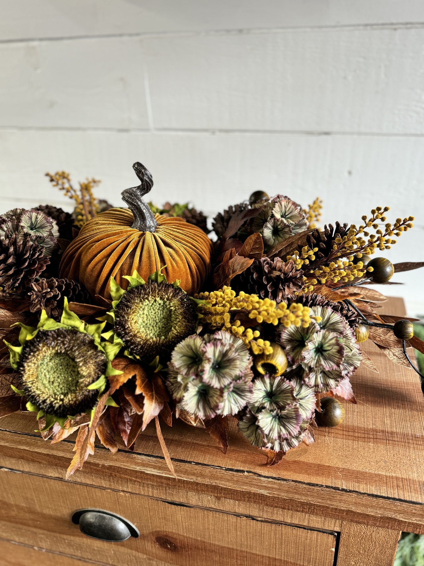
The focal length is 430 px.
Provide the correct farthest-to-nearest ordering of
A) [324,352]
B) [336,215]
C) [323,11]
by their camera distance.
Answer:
[336,215] > [323,11] > [324,352]

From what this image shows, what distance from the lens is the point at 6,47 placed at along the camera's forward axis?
104 centimetres

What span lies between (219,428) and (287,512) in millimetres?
111

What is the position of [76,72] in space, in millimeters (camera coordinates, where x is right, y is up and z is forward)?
(-329, 511, 1035)

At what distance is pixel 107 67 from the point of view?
1.01 meters

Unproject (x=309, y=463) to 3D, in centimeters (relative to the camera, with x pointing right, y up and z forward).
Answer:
(10, -18, 43)

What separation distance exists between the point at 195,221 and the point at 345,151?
0.54 meters

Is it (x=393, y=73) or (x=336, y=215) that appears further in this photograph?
(x=336, y=215)

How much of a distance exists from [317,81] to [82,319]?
2.55 feet

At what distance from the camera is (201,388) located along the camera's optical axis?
36 centimetres

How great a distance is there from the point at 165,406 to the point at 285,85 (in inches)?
31.3

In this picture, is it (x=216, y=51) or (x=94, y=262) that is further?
(x=216, y=51)

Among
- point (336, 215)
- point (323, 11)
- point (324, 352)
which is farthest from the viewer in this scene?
point (336, 215)

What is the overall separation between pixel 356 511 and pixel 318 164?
2.66 feet

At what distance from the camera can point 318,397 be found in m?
0.45

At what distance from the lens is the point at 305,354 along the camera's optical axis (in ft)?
1.26

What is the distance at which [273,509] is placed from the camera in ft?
1.44

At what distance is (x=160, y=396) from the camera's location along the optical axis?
402mm

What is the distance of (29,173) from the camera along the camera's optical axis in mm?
1248

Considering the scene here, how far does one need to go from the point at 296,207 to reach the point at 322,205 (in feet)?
1.96

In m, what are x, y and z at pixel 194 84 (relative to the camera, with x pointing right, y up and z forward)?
(-0.04, 0.46, 0.98)

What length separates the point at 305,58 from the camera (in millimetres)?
907
